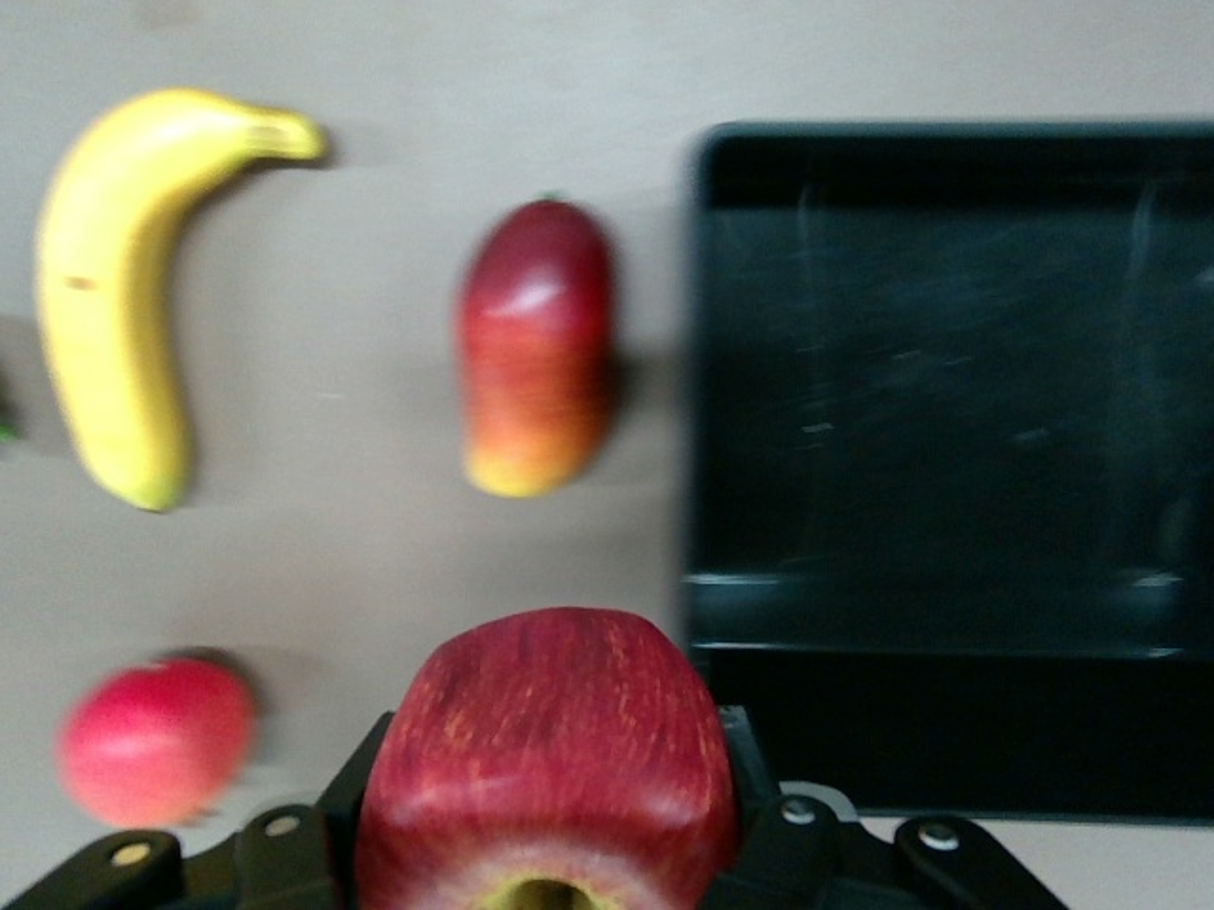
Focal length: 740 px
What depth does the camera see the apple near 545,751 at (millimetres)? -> ~115 mm
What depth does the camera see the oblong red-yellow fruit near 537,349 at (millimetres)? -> ~268 mm
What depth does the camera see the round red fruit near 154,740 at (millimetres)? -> ~331 mm
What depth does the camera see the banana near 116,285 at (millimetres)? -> ~294 mm
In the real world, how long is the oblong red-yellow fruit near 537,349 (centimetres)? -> ~11.4 cm
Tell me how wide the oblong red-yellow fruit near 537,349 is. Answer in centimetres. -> ~5.9 cm
